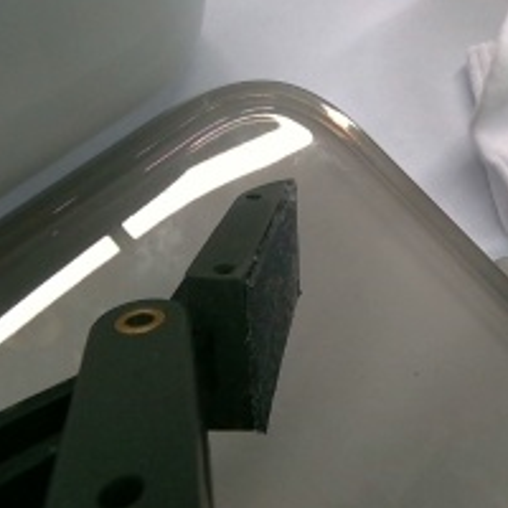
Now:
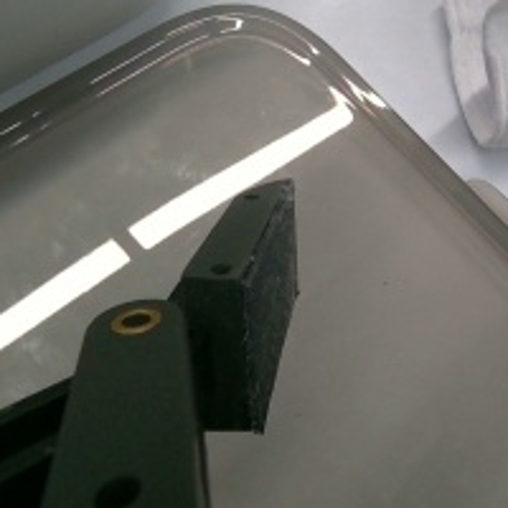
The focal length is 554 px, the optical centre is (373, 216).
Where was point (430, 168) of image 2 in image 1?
[457, 245]
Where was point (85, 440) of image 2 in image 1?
on the gripper
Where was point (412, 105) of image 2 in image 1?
[437, 176]
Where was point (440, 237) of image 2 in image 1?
[468, 318]
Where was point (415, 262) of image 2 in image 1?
[443, 347]
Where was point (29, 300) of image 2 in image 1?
hidden
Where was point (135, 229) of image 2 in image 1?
hidden
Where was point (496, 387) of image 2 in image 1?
out of view
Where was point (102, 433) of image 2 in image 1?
on the gripper
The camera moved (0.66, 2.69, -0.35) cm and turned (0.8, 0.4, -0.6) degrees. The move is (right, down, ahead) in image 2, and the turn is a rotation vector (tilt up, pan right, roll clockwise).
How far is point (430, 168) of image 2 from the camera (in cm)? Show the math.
Same point in image 1: (457, 245)
Lens distortion: small
Corrected for the turn = (457, 245) rotated by (-0.8, -0.4, 0.6) degrees = (453, 254)
Disparity in y = 254 − 168 = 86 px
Pixels from centre = 254 − 216 = 38 px
Depth = (focal length × move down − pixels from centre × move ahead) ÷ disparity = (554 × 2.69 − 38 × (-0.35)) ÷ 86 = (1490.26 − (-13.3)) ÷ 86 = 1503.56 ÷ 86 = 17.5 cm
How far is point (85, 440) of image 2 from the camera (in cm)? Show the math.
Same point in image 1: it moves with the camera, so can't triangulate
Estimated depth ≈ 5.2 cm
